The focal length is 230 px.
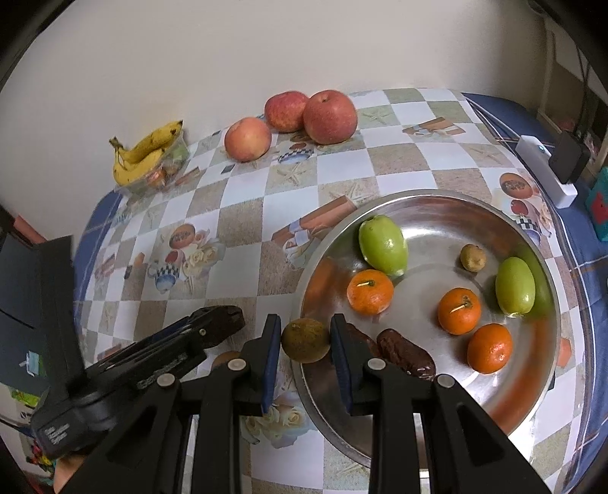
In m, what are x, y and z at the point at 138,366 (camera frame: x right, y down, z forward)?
(-0.077, 0.049, 0.081)

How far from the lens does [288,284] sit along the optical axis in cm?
22.0

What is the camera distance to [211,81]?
322 mm

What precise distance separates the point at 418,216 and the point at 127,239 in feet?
1.54

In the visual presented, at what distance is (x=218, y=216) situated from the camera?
0.29m

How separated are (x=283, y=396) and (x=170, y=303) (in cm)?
18.1

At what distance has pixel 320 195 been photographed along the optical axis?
24.8cm

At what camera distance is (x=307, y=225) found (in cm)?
23.9

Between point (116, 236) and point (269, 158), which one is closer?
point (269, 158)

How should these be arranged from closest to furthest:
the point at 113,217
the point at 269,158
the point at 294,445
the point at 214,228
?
the point at 294,445 < the point at 214,228 < the point at 269,158 < the point at 113,217

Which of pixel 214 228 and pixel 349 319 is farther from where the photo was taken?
pixel 214 228

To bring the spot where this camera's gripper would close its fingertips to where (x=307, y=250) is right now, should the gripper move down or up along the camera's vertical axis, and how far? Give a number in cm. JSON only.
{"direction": "up", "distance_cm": 4.7}

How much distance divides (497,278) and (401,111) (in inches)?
11.53

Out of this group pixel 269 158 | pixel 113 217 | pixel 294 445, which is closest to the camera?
pixel 294 445

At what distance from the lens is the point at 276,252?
23.9cm

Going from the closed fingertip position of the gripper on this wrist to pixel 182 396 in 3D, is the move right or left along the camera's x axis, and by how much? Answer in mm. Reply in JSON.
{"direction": "left", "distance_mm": 43}

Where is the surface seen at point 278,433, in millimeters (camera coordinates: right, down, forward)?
(-20, 146, 158)

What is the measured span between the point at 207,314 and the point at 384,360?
0.14 m

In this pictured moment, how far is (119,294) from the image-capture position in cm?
29.7

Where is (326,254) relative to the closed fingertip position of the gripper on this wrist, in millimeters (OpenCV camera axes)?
(18, -42, 59)

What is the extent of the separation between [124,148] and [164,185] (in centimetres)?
22.3

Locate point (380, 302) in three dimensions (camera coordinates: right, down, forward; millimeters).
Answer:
(58, 31, 165)

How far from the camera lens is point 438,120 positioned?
26.8cm

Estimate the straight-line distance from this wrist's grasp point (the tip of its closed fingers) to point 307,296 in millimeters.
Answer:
49

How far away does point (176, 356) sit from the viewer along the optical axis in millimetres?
102

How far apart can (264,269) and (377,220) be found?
122 millimetres

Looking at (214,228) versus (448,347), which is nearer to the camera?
(448,347)
